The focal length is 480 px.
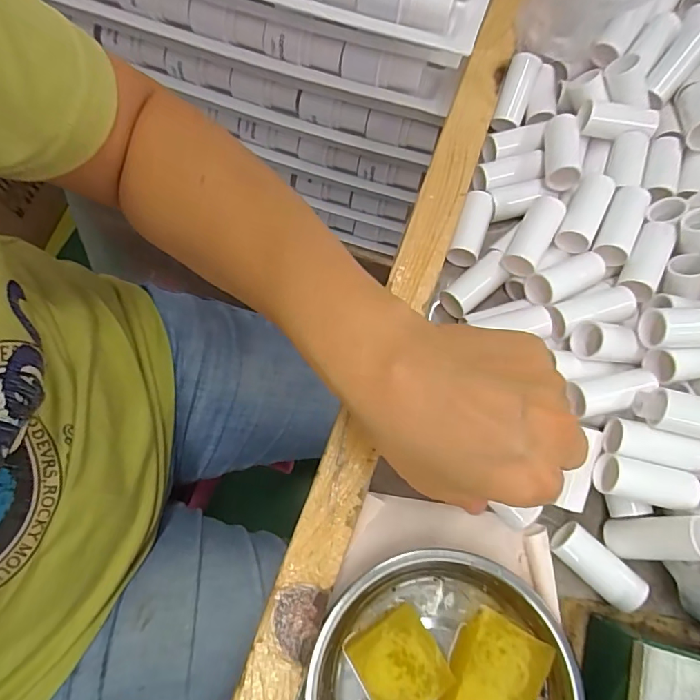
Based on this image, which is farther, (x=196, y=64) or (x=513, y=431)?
(x=196, y=64)

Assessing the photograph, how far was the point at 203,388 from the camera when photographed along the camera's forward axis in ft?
1.330

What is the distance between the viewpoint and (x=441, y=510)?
26.8 cm

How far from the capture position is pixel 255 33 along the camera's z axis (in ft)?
1.139

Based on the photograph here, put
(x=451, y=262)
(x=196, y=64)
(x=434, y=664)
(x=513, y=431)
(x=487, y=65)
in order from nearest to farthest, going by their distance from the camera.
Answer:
(x=513, y=431)
(x=434, y=664)
(x=451, y=262)
(x=487, y=65)
(x=196, y=64)

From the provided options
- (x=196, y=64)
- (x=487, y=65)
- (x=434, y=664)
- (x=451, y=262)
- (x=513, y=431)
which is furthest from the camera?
(x=196, y=64)

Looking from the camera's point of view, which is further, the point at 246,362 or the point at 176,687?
the point at 246,362

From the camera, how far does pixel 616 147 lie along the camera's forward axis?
32.6 cm

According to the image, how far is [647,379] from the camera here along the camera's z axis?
0.261m

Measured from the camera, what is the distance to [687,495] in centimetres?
24.2

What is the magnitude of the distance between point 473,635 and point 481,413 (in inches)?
5.05

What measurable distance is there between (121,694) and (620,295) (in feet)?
1.351

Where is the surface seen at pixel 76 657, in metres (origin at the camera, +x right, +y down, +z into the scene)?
(-0.184, 0.206, 0.307)

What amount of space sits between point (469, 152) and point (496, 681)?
0.999ft

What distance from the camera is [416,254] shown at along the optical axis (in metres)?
0.296

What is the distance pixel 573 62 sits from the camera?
343mm

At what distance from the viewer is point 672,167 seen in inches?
12.62

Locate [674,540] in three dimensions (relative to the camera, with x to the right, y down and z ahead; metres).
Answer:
(0.161, 0.095, 0.235)

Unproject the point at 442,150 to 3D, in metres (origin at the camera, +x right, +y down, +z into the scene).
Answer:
(0.061, -0.131, 0.321)

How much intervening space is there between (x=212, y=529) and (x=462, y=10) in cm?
42.9

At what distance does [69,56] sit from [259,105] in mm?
199

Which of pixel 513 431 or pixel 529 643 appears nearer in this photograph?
pixel 513 431

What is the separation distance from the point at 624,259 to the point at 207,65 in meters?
0.343
